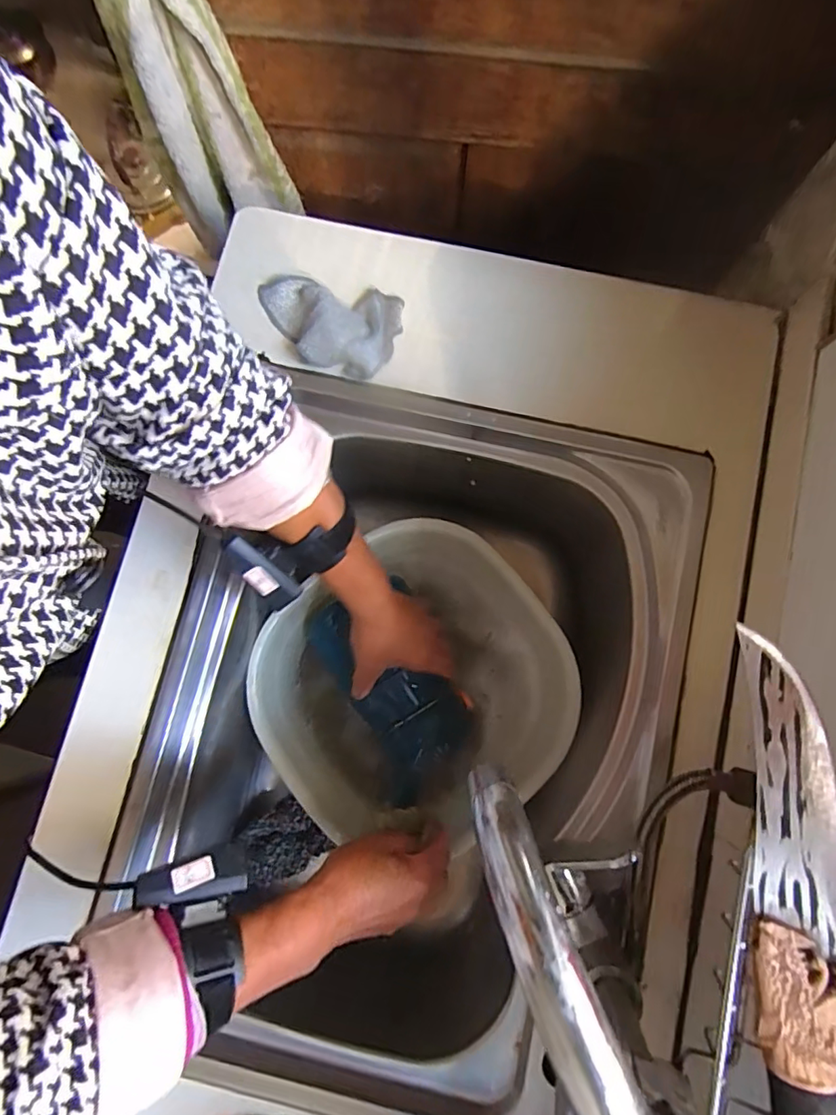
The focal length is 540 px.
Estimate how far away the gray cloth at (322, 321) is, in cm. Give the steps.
Endpoints: (258, 301), (402, 327)
True size ≈ 13.5 cm
Size in the image = √((402 − 258)² + (327 − 301)²) = 146 px
Distance = focal length × true size / size in the image = 540 × 13.5 / 146 = 49.9 cm
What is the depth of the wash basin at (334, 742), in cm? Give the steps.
Endpoints: (295, 800), (536, 595)
True size ≈ 33.0 cm
Size in the image = √((536 − 295)² + (800 − 595)²) = 316 px
Distance = focal length × true size / size in the image = 540 × 33.0 / 316 = 56.4 cm
